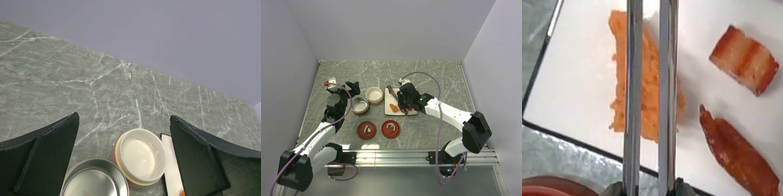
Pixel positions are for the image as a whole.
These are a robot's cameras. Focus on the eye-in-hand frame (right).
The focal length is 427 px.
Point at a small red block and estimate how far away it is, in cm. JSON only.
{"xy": [744, 61], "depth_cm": 21.7}
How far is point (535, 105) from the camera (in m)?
0.244
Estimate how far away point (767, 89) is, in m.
0.233
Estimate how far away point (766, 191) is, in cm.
22.2
